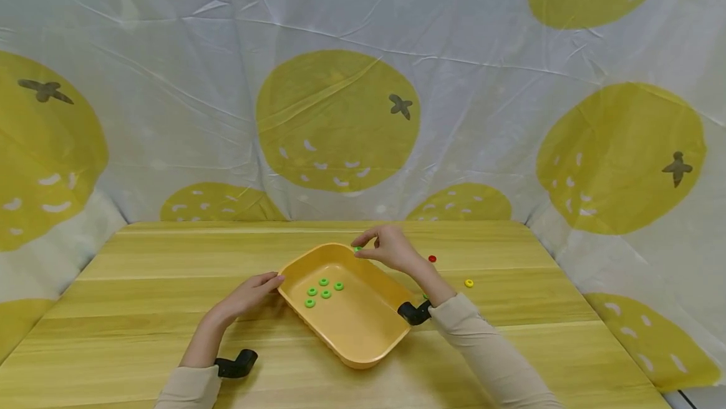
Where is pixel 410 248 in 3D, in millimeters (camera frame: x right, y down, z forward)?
(75, 77, 466)

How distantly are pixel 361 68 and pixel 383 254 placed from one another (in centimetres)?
35.3

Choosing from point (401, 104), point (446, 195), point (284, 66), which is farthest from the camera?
point (446, 195)

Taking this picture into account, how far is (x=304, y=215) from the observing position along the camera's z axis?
0.738 metres

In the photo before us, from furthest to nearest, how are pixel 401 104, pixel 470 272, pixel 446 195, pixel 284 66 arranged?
pixel 446 195
pixel 470 272
pixel 401 104
pixel 284 66

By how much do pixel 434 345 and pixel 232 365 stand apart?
31.1cm

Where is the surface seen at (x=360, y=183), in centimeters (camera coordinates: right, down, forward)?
(-0.5, -5.3, 68.1)

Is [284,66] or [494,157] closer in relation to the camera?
[284,66]

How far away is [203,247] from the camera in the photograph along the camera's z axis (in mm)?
660

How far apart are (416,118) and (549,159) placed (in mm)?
336

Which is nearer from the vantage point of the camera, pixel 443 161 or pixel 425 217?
pixel 443 161

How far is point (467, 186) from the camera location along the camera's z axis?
718 mm

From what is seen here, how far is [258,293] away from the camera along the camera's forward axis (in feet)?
1.543

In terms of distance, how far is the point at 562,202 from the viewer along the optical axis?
0.680 metres

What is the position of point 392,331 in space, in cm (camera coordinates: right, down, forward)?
(5.2, 24.6, 51.8)

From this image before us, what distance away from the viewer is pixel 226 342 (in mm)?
490

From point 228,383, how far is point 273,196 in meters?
0.398

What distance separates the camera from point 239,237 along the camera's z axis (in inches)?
27.29

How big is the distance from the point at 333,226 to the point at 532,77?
54.9 cm

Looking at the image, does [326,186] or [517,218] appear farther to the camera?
[517,218]

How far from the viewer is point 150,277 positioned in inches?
22.51

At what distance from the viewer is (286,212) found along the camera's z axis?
725 millimetres

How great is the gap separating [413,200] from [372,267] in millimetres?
243
